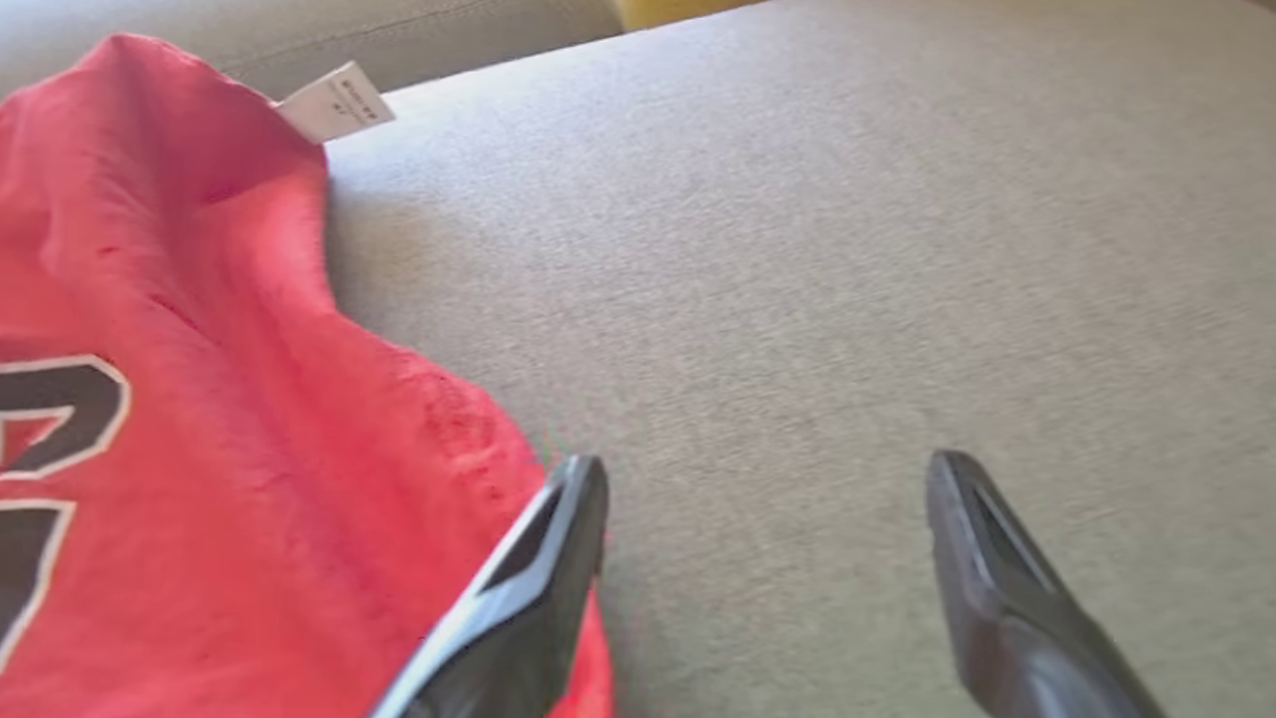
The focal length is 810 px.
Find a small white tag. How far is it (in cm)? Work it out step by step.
Location: (333, 102)
Endpoints: (297, 131), (375, 87)
Span in pixels = √((375 - 297)² + (131 - 87)²) = 90 px
Real span ≈ 3.0 cm
Depth = focal length × real span / span in pixels = 810 × 3.0 / 90 = 27.0 cm
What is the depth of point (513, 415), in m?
0.20
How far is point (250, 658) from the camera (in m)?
0.16
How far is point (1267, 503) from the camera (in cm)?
18.1
